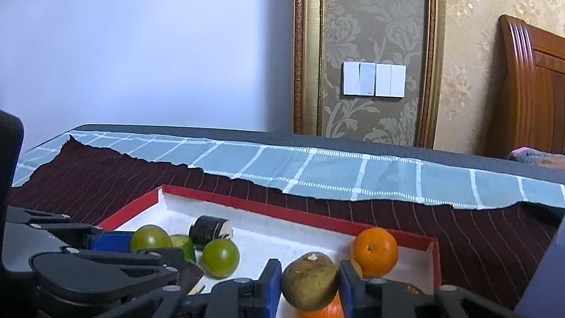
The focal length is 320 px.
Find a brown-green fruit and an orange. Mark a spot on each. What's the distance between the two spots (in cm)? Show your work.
Brown-green fruit: at (309, 279), depth ≈ 12.7 cm
Orange: at (374, 248), depth ≈ 26.6 cm
Gap in the image plane ≈ 5.7 cm
Depth gap = 26.6 - 12.7 = 13.9 cm
Total distance = √(gap in the image plane² + depth gap²) = √(5.7² + 13.9²) = 15.0 cm
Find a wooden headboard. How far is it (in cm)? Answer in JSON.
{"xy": [548, 104], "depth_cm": 80.2}
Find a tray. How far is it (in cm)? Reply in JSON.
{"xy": [266, 230], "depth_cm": 33.2}
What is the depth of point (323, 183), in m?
0.460
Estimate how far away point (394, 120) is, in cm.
87.6
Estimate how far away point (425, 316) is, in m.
0.085
